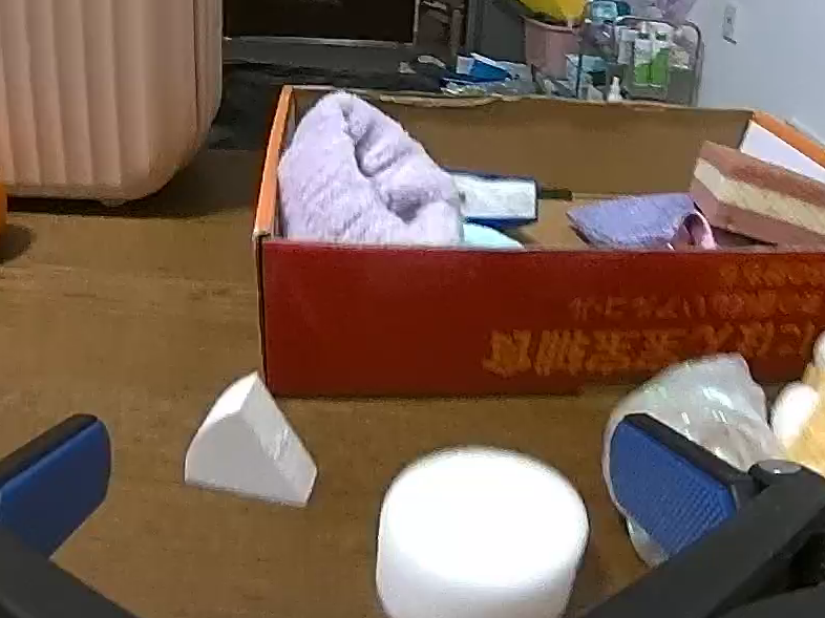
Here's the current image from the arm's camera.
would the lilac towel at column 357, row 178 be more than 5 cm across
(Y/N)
Y.

